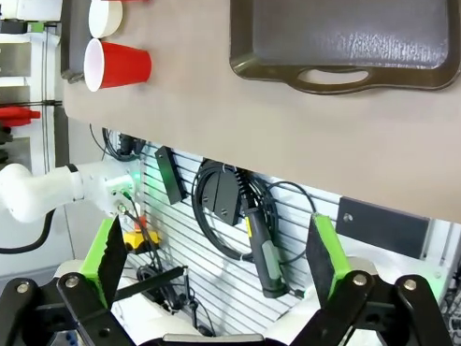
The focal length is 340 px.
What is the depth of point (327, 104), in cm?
36.4
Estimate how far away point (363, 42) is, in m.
0.32
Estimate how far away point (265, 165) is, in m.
0.44
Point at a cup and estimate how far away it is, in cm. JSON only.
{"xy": [111, 64], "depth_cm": 56.7}
